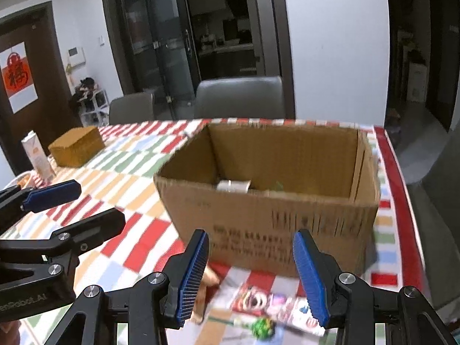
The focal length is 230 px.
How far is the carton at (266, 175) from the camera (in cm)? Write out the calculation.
Physical span ≈ 19.6 cm
Opposite edges: (264, 270), (268, 124)
Span in pixels = √((268 − 264)² + (270 − 124)²) = 146 px
Depth = focal length × physical span / span in pixels = 230 × 19.6 / 146 = 30.9 cm
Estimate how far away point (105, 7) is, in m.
1.295
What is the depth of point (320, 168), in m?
0.324
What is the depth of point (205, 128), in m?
0.339
